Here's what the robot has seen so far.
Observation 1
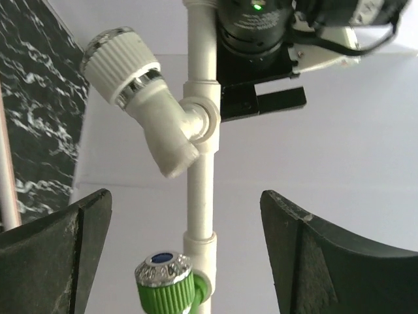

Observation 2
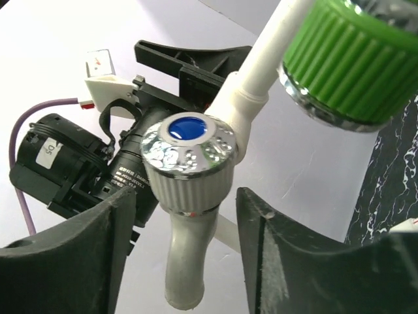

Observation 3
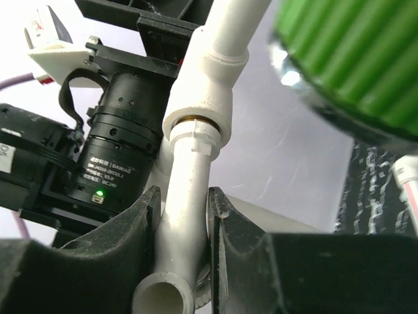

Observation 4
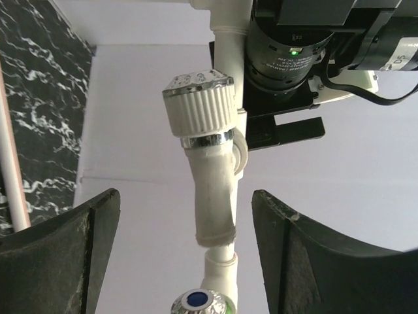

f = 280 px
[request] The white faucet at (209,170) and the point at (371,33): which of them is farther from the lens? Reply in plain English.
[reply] It would be the point at (371,33).
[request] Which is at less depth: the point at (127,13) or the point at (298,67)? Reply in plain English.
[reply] That's the point at (298,67).
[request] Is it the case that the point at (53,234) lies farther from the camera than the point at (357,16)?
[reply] Nope.
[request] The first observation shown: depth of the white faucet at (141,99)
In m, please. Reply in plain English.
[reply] That's 0.146 m.
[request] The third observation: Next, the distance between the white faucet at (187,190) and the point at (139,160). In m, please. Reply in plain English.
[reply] 0.095 m or so.
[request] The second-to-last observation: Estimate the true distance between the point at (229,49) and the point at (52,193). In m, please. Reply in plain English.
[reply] About 0.151 m, straight-line.
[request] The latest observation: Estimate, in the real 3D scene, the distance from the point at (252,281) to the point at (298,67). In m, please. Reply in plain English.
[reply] 0.643 m or so.
